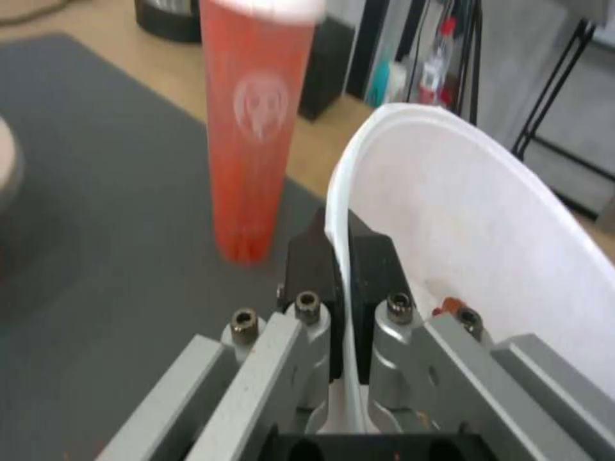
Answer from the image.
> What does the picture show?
A robot gripper holds the rim of a white container above a dark mat, with a tall red cup standing nearby.
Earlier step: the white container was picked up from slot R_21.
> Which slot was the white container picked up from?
Slot R_21
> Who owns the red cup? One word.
Unknown
> Depth of the spot at pixel column 36, row 105 from the viewer (centimetres)? Leave out the unit.
36.1
> Which one is more distant from the lens: the spot at pixel column 366, row 135 or the point at column 487, row 237?
point at column 487, row 237
> Estimate how far from the lens the spot at pixel column 402, row 37 is. In centimetres, please. Leave out the unit.
110.2
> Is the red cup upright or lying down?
The red cup is upright.
